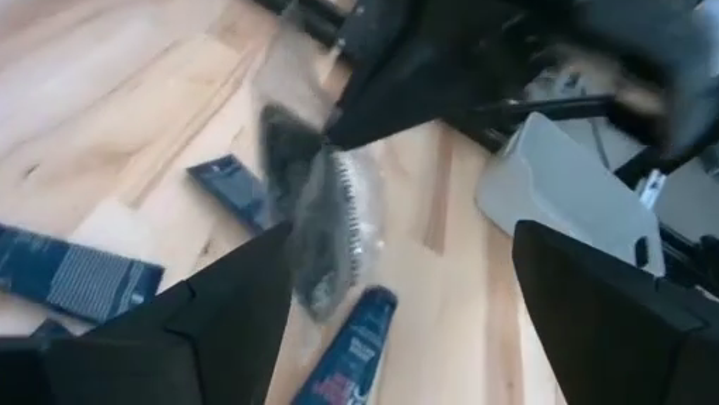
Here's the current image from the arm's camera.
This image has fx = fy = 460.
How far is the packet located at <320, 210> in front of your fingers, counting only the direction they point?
approx. 6.3 cm

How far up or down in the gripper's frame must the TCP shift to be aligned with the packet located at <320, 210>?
2.5 cm down

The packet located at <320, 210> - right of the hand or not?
no

